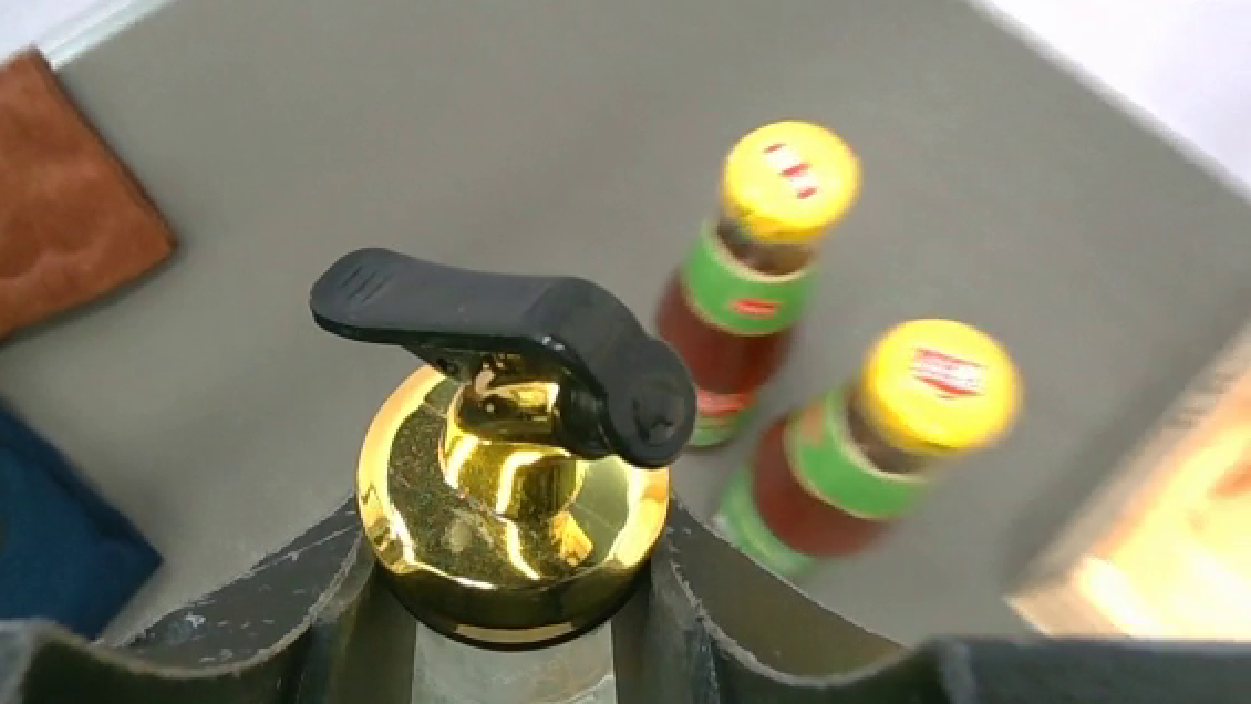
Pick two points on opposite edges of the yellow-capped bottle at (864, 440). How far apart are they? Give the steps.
True size ≈ 3.9 cm
Opposite edges: (826, 394), (915, 501)
Size in the image = sqrt((915 - 826)^2 + (501 - 394)^2) = 139 px
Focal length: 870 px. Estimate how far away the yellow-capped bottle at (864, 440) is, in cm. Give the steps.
Distance from the camera = focal length * true size / size in the image = 870 * 3.9 / 139 = 24.4 cm
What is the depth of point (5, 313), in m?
0.401
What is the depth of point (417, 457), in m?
0.104
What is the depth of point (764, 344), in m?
0.289
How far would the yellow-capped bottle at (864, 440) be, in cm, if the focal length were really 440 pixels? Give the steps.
Distance from the camera = focal length * true size / size in the image = 440 * 3.9 / 139 = 12.3 cm
